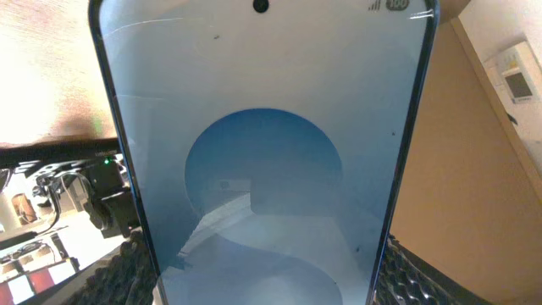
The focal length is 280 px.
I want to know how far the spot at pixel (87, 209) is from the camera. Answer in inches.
The distance between the lens and the spot at pixel (87, 209) is 19.1 in.
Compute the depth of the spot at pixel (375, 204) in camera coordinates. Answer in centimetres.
The spot at pixel (375, 204) appears at a camera distance of 8.1 cm.
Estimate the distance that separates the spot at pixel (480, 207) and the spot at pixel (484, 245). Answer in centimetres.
Taking depth into account, the spot at pixel (480, 207) and the spot at pixel (484, 245) are 10.6 cm apart.
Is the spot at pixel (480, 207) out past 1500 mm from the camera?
No.
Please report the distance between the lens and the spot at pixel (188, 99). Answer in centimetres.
From the lens, the spot at pixel (188, 99) is about 7.1 cm away.
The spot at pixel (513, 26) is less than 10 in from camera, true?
No.
